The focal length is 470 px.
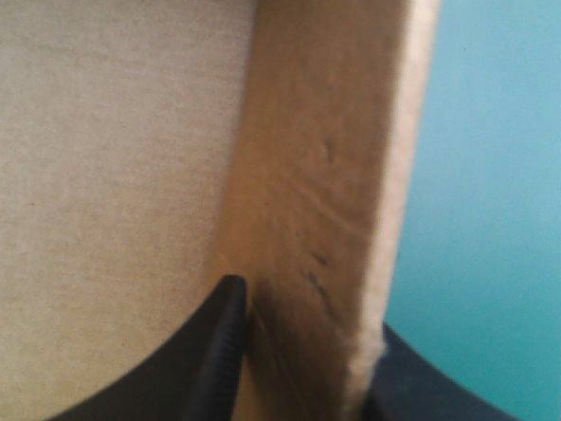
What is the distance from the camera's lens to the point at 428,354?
0.653ft

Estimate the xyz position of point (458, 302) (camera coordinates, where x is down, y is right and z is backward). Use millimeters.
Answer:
(38, 73, -196)

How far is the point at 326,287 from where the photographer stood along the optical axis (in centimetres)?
8.5

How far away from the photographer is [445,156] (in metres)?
0.184

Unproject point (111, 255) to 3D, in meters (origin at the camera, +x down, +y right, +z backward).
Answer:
(0.018, -0.066, -0.185)

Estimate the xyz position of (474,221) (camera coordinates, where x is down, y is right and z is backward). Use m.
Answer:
(0.004, 0.078, -0.190)

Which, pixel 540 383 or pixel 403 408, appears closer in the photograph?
pixel 403 408

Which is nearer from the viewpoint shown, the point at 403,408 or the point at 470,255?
the point at 403,408

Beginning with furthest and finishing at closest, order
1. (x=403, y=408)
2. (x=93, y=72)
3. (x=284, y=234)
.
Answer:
(x=93, y=72)
(x=284, y=234)
(x=403, y=408)

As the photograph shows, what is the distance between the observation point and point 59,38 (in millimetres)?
170

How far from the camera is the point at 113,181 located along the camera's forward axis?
0.180 metres

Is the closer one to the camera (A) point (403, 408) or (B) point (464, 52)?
(A) point (403, 408)

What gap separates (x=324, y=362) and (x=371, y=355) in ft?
0.035

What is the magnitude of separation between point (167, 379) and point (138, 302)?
4.76 inches

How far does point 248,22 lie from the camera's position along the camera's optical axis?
6.73 inches

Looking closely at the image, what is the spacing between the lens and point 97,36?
0.557 feet

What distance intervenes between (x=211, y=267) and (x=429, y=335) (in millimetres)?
94

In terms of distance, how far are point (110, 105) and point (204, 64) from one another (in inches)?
1.52

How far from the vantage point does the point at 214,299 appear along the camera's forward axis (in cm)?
10.4

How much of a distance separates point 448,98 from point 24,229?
0.172 meters

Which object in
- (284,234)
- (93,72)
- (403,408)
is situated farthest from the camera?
(93,72)

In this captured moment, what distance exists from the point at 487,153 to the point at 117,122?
0.143 meters

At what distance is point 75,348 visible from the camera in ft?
0.629
